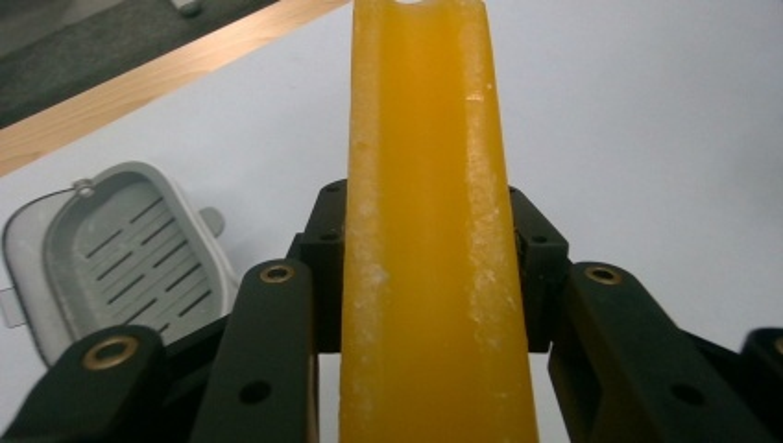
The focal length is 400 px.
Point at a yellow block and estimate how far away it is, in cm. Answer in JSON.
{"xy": [436, 388], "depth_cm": 6.7}
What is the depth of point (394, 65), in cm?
8.9
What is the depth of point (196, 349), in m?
0.07
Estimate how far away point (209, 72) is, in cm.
31.5
